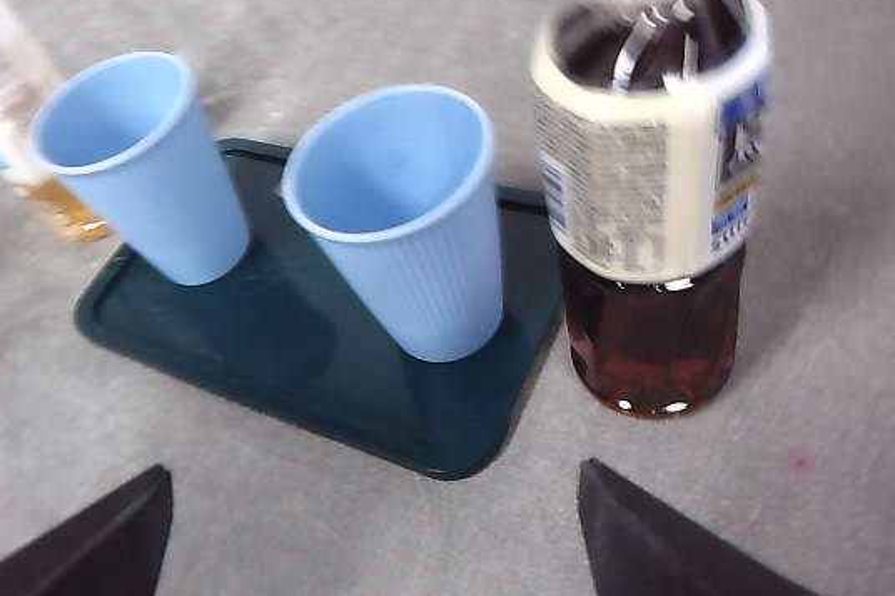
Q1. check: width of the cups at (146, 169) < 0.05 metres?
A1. Nope.

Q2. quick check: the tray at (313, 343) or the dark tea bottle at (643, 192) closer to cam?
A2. Of the tray at (313, 343) and the dark tea bottle at (643, 192), the camera is closer to the dark tea bottle.

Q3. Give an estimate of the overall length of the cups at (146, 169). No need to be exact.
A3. In real life, the cups at (146, 169) are about 0.12 metres long.

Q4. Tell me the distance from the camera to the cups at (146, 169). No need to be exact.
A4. The range from the camera to the cups at (146, 169) is 0.34 metres.

